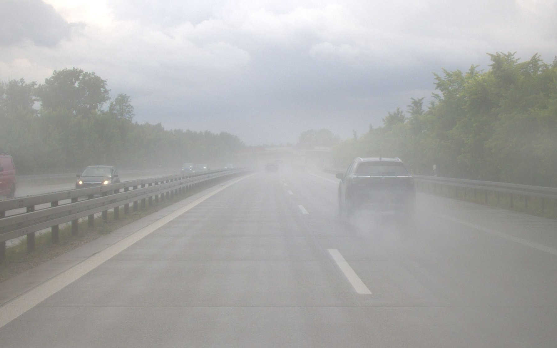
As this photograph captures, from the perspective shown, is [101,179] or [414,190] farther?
[101,179]

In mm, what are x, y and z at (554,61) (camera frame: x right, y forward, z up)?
(11762, 45338, 4741)

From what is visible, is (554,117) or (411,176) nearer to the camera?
(411,176)

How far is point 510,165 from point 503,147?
32.5 inches

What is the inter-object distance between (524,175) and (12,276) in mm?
34973

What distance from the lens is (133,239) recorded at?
766 inches

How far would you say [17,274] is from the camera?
1377 cm

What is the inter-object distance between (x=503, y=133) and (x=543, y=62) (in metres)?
3.45

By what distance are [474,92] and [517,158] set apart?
6.14 m

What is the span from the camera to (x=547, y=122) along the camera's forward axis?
43.7m

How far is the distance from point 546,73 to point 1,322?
38.8 meters

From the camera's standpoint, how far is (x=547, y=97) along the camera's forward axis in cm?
4518

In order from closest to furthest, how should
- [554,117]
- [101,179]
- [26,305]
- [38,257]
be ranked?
[26,305], [38,257], [554,117], [101,179]

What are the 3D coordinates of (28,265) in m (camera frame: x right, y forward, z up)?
(-3.49, 14.82, -1.27)

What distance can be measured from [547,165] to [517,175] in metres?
1.69

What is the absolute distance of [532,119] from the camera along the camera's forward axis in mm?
44139

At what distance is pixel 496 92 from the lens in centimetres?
5243

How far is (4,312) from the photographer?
34.2 feet

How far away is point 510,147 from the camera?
45527mm

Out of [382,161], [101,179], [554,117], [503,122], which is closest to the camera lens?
[382,161]

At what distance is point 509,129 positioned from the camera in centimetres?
4543

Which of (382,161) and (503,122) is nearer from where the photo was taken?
(382,161)

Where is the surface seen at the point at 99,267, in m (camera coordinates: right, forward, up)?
(-2.50, 14.83, -1.30)
